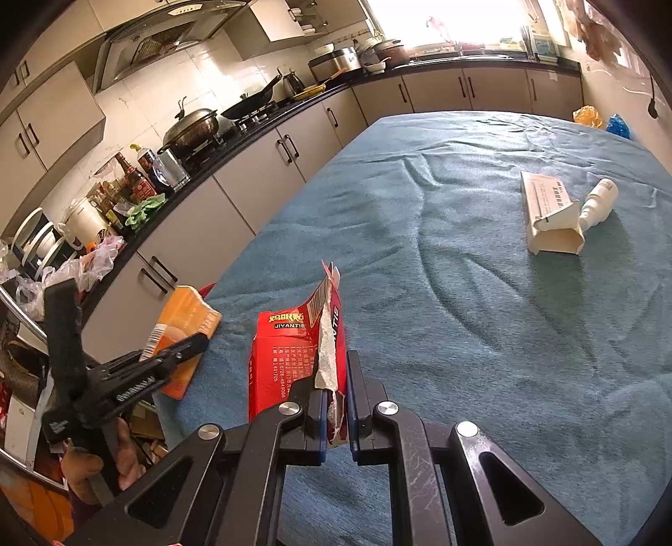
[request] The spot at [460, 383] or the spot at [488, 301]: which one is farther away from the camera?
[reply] the spot at [488, 301]
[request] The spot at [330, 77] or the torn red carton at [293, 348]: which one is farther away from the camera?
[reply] the spot at [330, 77]
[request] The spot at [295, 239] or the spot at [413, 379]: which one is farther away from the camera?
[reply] the spot at [295, 239]
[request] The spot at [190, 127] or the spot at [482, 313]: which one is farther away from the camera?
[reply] the spot at [190, 127]
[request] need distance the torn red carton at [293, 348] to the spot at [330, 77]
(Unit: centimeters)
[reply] approximately 178.7 cm
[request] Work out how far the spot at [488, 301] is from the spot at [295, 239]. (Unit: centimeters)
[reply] approximately 21.3 cm
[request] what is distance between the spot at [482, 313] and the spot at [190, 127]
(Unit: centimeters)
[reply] approximately 123.3 cm
